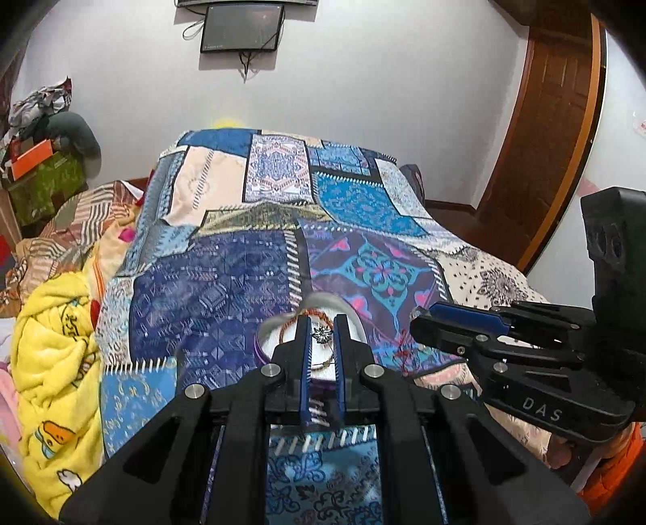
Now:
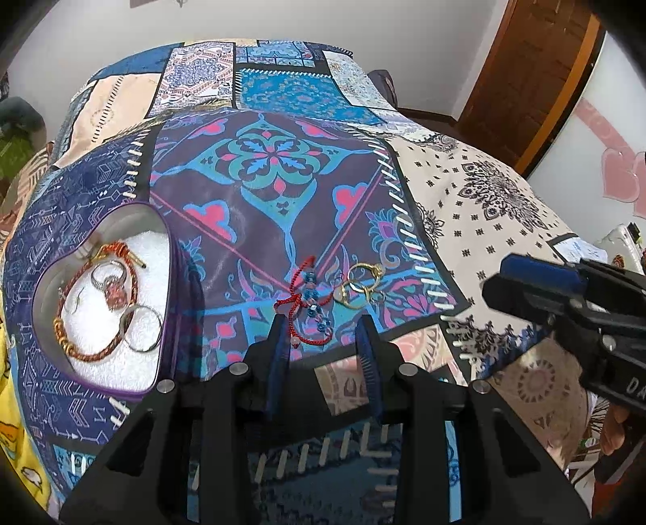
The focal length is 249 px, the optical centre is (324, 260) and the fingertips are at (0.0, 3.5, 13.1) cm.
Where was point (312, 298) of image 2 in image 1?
[409, 348]
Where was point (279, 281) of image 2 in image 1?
[392, 340]
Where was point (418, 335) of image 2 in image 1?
[457, 367]
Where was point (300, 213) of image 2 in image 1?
[400, 306]
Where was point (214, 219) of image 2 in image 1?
[359, 305]
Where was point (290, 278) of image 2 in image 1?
[397, 339]
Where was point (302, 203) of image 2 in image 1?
[401, 301]
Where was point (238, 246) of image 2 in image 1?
[373, 321]
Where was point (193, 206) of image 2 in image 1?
[346, 297]
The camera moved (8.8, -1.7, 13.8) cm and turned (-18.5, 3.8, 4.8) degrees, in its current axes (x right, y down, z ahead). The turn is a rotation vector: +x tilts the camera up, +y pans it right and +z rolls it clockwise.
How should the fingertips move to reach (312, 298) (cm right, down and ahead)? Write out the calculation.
In image 1: (409, 348)
Lens distortion: too large to triangulate
Depth by eye ~ 13.8 cm
Right of the camera = (x - centre x) * depth / focal length = (312 - 324) * 13.8 / 249 = -0.7 cm
Down from the camera = (y - centre y) * depth / focal length = (298 - 260) * 13.8 / 249 = 2.1 cm
Offset = (right, down, depth) - fingertips = (-0.7, 2.1, 13.8) - (0.0, 3.5, 13.1) = (-0.7, -1.4, 0.7) cm
Is that point where the fingertips would close? maybe
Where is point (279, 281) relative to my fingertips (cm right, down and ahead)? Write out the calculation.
In image 1: (392, 340)
Lens distortion: too large to triangulate
Depth by eye ~ 13.9 cm
Right of the camera = (x - centre x) * depth / focal length = (279 - 324) * 13.9 / 249 = -2.5 cm
Down from the camera = (y - centre y) * depth / focal length = (281 - 260) * 13.9 / 249 = 1.2 cm
Offset = (right, down, depth) - fingertips = (-2.5, 1.2, 13.9) - (0.0, 3.5, 13.1) = (-2.5, -2.3, 0.8) cm
Is that point where the fingertips would close? no
